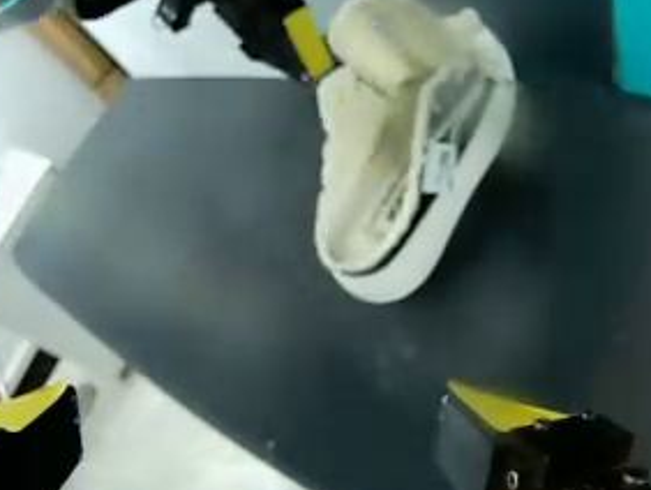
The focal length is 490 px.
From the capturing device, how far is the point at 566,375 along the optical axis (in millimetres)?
265

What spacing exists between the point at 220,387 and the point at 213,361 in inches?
0.97

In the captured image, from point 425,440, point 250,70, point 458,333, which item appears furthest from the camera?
point 250,70

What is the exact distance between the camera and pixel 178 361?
0.40 metres

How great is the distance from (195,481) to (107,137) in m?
0.93

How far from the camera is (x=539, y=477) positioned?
70 millimetres

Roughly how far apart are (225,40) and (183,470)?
3.658 ft

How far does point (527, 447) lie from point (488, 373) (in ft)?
0.74

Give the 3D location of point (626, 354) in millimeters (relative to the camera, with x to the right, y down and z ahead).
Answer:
(186, 68, 252)

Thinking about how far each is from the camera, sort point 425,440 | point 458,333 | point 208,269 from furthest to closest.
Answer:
1. point 208,269
2. point 458,333
3. point 425,440

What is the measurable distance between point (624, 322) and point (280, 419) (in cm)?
24.2

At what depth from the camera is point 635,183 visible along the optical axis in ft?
0.98

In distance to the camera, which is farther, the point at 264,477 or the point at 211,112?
the point at 264,477

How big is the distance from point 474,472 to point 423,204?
0.827 ft

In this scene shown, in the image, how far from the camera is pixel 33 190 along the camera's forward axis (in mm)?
1076

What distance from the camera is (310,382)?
341mm

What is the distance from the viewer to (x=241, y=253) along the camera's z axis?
43.7cm

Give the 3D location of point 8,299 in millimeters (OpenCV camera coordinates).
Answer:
(-833, 155, 1096)

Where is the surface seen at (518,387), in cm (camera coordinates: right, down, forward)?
(12.0, 8.7, 27.6)

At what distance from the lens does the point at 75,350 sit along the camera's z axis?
1.31 m

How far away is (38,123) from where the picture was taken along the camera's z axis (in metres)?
1.37

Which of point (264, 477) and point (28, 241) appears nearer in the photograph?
point (28, 241)

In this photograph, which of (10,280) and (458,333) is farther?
(10,280)
